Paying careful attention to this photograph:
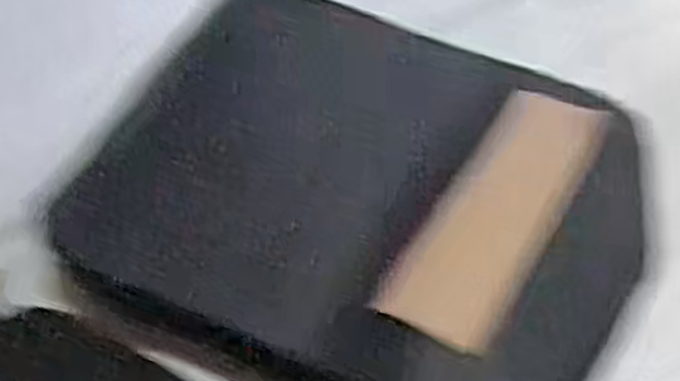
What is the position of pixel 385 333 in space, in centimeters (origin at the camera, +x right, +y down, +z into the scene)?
(2.8, 8.8, 55.8)

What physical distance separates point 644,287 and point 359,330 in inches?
7.85

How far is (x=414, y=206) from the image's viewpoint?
0.595 meters

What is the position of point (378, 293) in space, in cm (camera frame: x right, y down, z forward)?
(2.4, 6.5, 57.1)

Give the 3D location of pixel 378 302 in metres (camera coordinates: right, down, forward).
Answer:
(0.024, 0.070, 0.567)

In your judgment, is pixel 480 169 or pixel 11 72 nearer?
pixel 480 169

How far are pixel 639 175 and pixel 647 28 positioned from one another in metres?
0.191

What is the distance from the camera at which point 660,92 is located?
2.298ft

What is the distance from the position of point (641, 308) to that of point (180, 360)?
0.304 m

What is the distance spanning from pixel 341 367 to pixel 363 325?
3.0 cm

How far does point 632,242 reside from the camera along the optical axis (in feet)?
1.972

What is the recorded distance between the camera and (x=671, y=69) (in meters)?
0.714

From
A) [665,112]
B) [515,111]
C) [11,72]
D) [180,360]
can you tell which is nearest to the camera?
[180,360]

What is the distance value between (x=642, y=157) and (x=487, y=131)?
103mm

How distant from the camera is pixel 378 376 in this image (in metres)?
0.548

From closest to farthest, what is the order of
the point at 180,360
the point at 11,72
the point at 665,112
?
the point at 180,360
the point at 665,112
the point at 11,72

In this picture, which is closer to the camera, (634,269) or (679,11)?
(634,269)

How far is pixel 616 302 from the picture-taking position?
59.3 cm

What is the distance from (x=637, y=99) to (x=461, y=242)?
218 millimetres

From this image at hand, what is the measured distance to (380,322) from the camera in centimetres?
56.3

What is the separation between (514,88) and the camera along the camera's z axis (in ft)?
2.023

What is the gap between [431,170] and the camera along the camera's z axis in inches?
23.79

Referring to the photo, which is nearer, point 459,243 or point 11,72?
point 459,243
